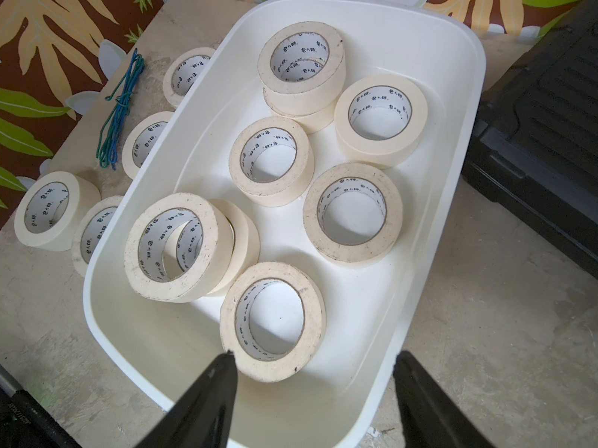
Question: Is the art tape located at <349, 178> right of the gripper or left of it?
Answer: Easy: right.

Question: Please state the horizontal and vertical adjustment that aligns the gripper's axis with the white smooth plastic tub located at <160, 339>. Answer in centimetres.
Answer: The gripper should go 17.3 centimetres left and 14.9 centimetres down.

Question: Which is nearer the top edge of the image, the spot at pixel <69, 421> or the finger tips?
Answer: The finger tips are closer to the top edge than the spot at pixel <69, 421>.

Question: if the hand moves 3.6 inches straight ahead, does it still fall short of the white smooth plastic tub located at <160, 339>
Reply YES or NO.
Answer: YES

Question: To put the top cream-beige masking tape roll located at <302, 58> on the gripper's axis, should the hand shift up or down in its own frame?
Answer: It's up in the gripper's frame.

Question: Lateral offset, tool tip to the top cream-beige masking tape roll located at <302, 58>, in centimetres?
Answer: Estimate: 1.7 centimetres left.

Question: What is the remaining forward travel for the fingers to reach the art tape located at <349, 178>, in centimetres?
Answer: The art tape located at <349, 178>: 23.7 centimetres.

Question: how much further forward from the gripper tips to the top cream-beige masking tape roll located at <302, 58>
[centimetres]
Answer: Estimated 37.6 centimetres.

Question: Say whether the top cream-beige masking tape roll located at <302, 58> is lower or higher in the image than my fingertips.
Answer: In the image, the top cream-beige masking tape roll located at <302, 58> appears higher than the fingertips.

